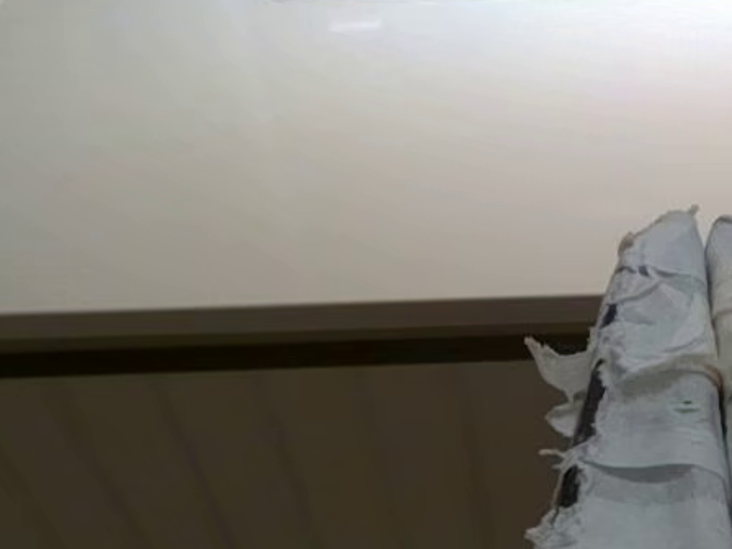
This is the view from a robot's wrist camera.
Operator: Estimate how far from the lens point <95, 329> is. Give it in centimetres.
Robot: about 48.4 centimetres
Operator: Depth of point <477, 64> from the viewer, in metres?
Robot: about 0.586 metres
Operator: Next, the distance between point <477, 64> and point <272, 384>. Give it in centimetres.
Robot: about 21.4 centimetres
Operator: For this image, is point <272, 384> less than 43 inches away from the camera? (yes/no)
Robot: yes
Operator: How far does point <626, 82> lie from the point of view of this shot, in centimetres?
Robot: about 55.1 centimetres
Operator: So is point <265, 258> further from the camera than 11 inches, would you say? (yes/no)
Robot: yes
